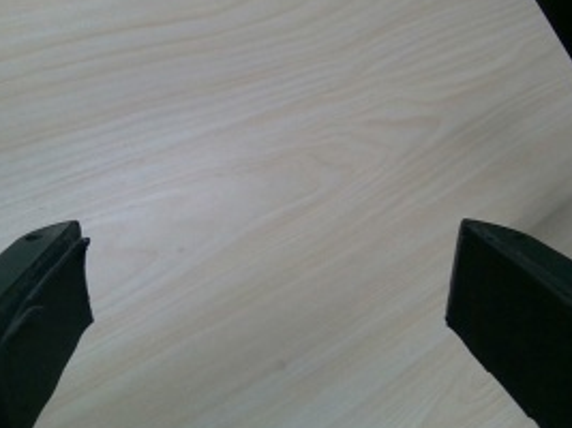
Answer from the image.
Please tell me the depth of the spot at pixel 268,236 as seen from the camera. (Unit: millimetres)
276 millimetres.
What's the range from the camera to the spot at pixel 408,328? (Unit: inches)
11.9 inches.
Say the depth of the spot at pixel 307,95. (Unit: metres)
0.317 metres.
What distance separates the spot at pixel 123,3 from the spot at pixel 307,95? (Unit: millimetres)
131 millimetres.
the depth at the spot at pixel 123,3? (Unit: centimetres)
27.3 centimetres.
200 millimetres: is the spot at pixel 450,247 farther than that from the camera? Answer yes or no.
Yes.
